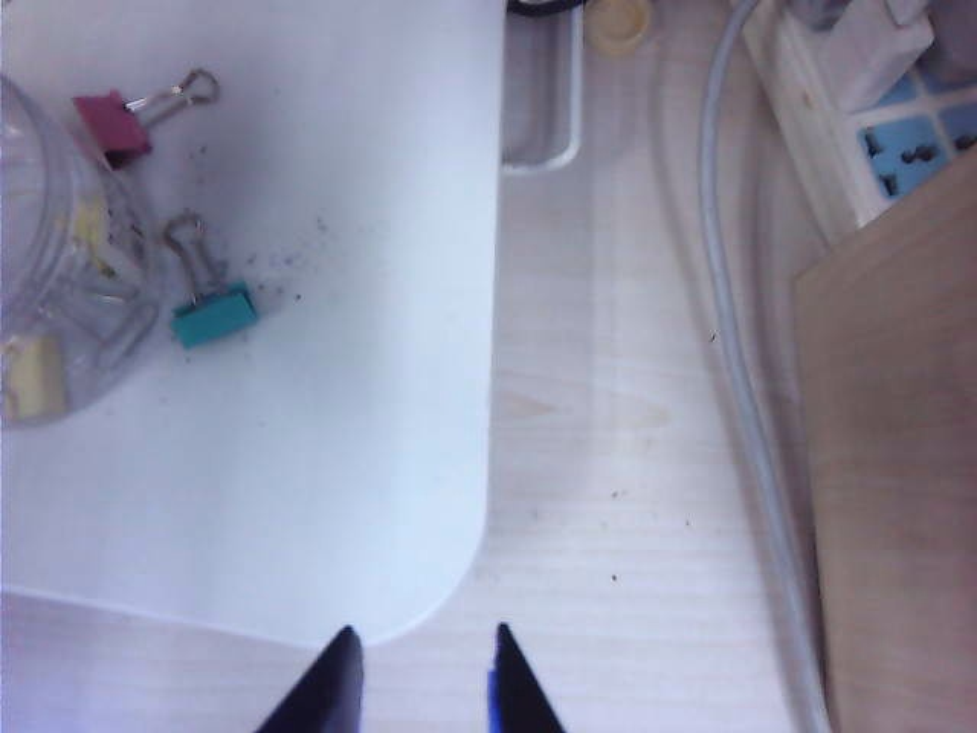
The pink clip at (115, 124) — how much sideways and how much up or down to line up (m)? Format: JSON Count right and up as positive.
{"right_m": -0.132, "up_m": 0.024}
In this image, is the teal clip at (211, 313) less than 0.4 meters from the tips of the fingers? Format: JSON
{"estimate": true}
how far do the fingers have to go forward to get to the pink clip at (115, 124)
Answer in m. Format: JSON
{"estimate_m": 0.193}
